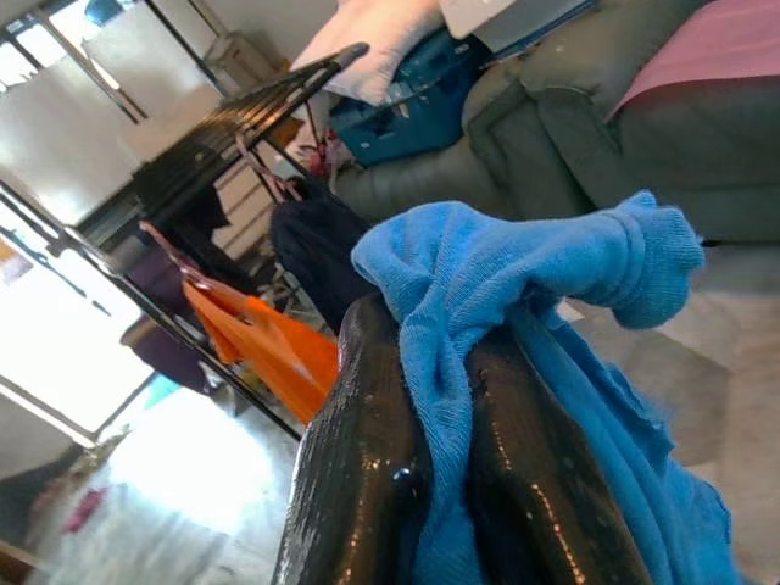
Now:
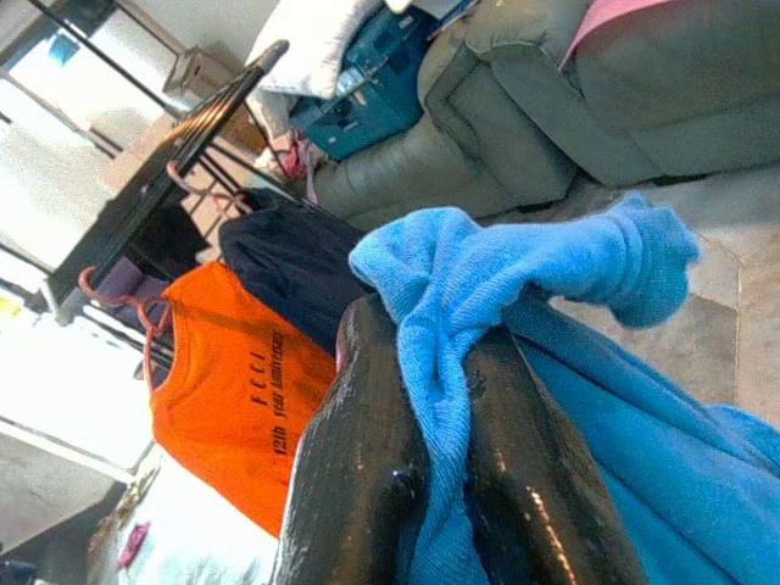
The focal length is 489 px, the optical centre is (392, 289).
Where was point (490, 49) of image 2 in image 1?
[542, 89]
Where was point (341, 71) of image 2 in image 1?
[392, 82]
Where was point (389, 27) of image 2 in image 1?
[446, 50]
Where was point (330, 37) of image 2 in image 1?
[388, 48]
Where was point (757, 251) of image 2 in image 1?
[757, 321]
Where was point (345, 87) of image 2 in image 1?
[392, 97]
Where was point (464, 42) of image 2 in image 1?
[518, 78]
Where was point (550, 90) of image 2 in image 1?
[590, 138]
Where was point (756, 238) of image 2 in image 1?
[757, 309]
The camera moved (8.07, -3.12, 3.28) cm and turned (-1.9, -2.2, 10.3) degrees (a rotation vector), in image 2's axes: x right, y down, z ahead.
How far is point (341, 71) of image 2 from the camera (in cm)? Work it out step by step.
Same point in image 1: (392, 82)
Lens distortion: small
With the camera's turn undone = (392, 82) rotated by (1.9, 2.2, -10.3) degrees = (372, 65)
Shift in x = 372 - 341 = 31 px
Pixels from centre = 372 - 392 = -20 px
Depth = (focal length * move right - pixels from centre * move ahead) / shift = (489 * 8.07 - (-20) * 3.28) / 31 = (3946.23 - (-65.6)) / 31 = 4011.83 / 31 = 129.4 cm
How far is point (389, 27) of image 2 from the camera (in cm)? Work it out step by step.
Same point in image 1: (446, 50)
Lens distortion: small
With the camera's turn undone = (446, 50) rotated by (1.9, 2.2, -10.3) degrees = (420, 21)
Shift in x = 420 - 389 = 31 px
Pixels from centre = 420 - 392 = 28 px
Depth = (focal length * move right - pixels from centre * move ahead) / shift = (489 * 8.07 - 28 * 3.28) / 31 = (3946.23 - 91.84) / 31 = 3854.39 / 31 = 124.3 cm
